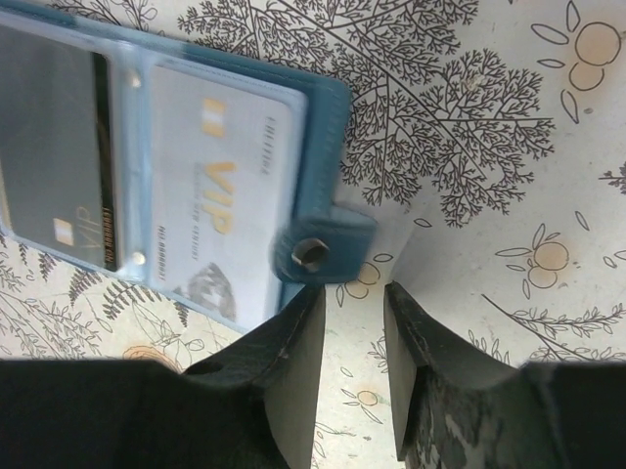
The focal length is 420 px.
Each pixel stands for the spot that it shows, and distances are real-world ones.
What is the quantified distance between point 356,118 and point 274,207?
3.9cm

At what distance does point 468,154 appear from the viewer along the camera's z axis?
12.2cm

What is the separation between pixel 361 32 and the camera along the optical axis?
12.1cm

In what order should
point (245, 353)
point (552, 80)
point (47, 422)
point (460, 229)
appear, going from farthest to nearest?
point (460, 229) → point (552, 80) → point (245, 353) → point (47, 422)

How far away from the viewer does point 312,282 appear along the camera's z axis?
149mm

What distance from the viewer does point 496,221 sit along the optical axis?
0.13 metres

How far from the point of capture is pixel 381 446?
180mm

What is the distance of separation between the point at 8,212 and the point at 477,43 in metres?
0.20

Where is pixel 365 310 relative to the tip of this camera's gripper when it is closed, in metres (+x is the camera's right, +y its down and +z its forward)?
(0.005, 0.008, 0.008)

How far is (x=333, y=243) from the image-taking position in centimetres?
14.3

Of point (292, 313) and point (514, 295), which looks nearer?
point (292, 313)

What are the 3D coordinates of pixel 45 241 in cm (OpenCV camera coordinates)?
(-11.4, 0.3, 19.3)

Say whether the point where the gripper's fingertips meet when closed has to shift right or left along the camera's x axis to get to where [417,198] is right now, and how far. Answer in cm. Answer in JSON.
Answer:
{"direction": "right", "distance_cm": 1.9}

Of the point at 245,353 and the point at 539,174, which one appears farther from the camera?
the point at 539,174

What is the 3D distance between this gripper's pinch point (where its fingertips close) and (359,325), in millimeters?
19

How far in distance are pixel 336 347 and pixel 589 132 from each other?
115mm

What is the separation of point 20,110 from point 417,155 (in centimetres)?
15.1

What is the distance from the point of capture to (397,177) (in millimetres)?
133

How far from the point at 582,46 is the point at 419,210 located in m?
0.06

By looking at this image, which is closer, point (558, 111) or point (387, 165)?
point (558, 111)

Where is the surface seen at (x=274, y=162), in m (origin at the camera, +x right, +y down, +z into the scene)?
(-0.012, -0.023, 0.135)

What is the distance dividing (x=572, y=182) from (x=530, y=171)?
0.039 feet

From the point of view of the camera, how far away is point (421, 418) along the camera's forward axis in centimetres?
6.6

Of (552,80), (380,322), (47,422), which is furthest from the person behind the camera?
(380,322)

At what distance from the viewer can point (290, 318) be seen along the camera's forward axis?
0.11m

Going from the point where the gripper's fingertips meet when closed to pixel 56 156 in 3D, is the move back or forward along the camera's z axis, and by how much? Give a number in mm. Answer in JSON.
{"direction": "forward", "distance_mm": 23}

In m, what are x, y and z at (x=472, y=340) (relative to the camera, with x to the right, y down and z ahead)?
(0.057, 0.038, 0.144)
